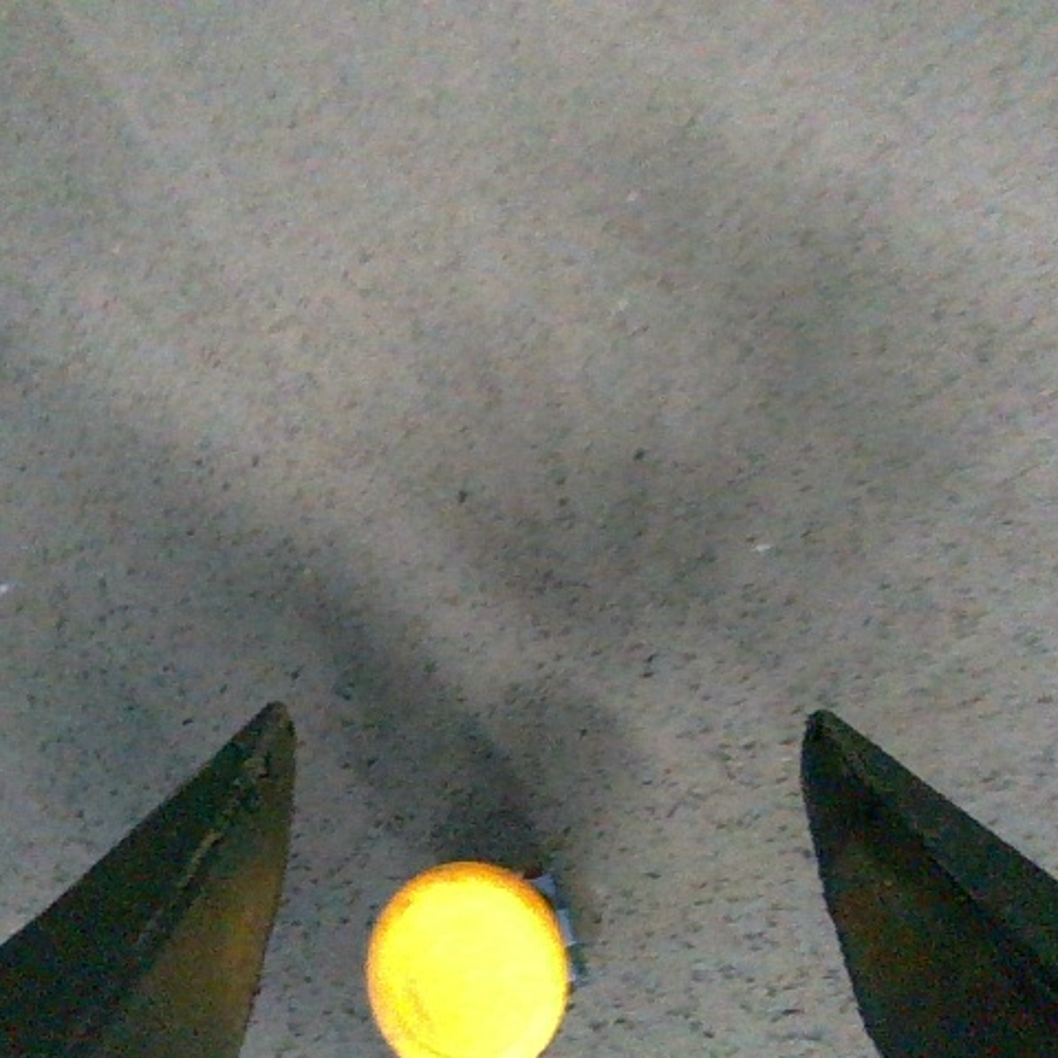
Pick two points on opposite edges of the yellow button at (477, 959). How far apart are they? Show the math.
True size ≈ 3.9 cm
Opposite edges: (369, 959), (567, 959)
Size in the image = 567 - 369 = 198 px
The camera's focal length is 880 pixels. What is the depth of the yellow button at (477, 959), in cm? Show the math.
Distance from the camera = focal length * true size / size in the image = 880 * 3.9 / 198 = 17.3 cm
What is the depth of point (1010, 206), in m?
0.299
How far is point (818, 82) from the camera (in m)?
0.329
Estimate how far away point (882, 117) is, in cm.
31.9
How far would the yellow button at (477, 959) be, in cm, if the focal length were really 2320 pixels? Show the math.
Distance from the camera = focal length * true size / size in the image = 2320 * 3.9 / 198 = 45.7 cm
